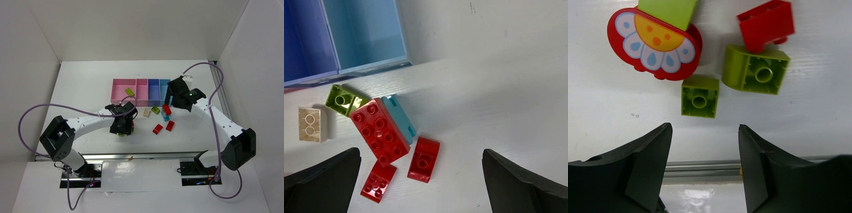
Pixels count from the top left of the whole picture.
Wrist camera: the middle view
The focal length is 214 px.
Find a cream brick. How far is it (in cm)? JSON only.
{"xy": [312, 124], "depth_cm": 28.8}
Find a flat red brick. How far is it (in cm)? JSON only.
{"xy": [378, 182], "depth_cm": 30.4}
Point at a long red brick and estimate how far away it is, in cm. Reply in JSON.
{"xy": [379, 137], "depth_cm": 21.1}
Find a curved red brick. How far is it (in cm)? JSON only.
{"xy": [424, 159], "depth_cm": 29.2}
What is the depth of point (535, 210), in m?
0.075
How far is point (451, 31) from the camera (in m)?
0.281
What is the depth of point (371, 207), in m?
0.331
